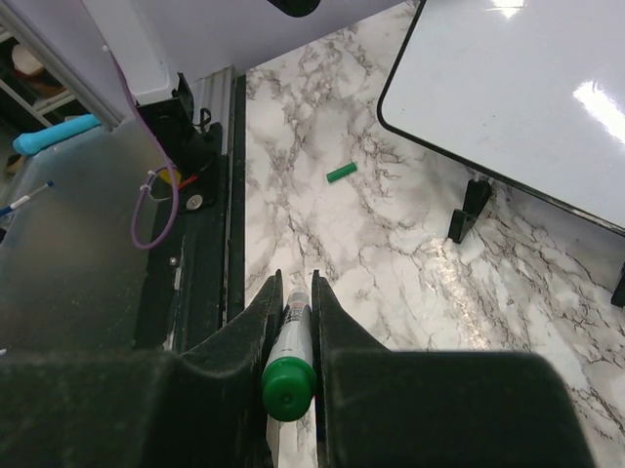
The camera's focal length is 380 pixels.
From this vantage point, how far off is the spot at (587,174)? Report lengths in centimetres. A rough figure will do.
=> 30 centimetres
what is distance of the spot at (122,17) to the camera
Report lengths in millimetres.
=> 437 millimetres
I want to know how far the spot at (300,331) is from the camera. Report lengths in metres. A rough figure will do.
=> 0.10 metres
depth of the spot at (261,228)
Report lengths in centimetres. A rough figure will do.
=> 52 centimetres
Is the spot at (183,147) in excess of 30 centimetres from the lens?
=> Yes
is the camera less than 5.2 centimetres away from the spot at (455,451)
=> Yes
